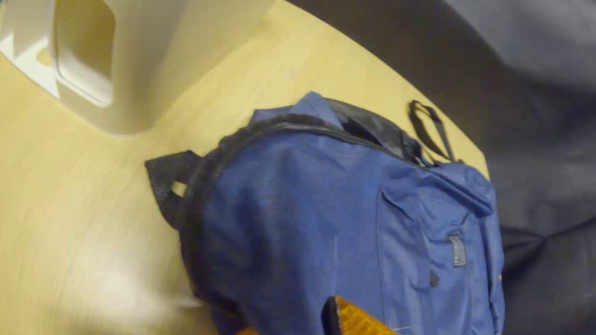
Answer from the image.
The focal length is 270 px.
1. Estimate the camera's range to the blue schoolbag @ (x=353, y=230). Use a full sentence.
The distance between the lens and the blue schoolbag @ (x=353, y=230) is 0.219 metres.
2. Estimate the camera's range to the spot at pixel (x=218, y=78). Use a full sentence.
The distance between the lens and the spot at pixel (x=218, y=78) is 0.249 metres.
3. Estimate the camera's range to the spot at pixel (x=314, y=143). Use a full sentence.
The distance between the lens and the spot at pixel (x=314, y=143) is 0.229 metres.
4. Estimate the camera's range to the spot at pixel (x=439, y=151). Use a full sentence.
The distance between the lens and the spot at pixel (x=439, y=151) is 0.421 metres.
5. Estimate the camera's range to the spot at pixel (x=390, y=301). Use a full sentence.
The distance between the lens and the spot at pixel (x=390, y=301) is 0.200 metres.
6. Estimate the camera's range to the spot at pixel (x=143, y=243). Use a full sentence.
The distance between the lens and the spot at pixel (x=143, y=243) is 0.148 metres.
